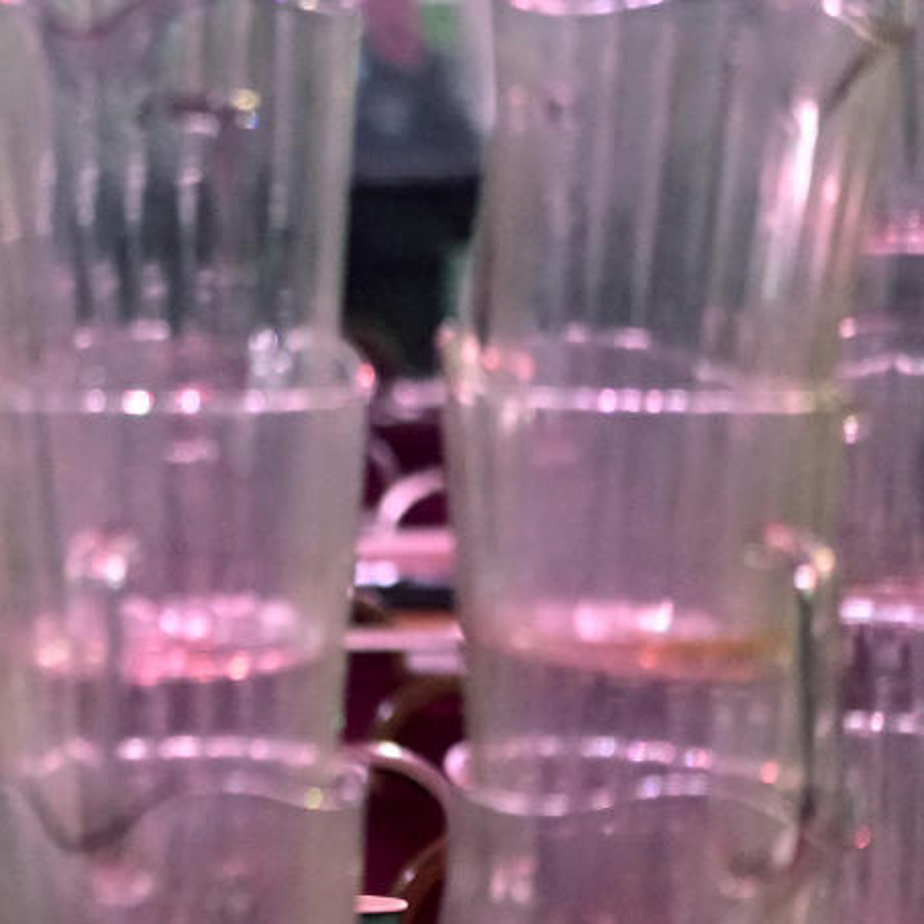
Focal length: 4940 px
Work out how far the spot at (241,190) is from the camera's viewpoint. around 1.88m
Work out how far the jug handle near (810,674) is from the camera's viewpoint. around 1.87m
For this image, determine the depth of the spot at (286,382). around 1.87m
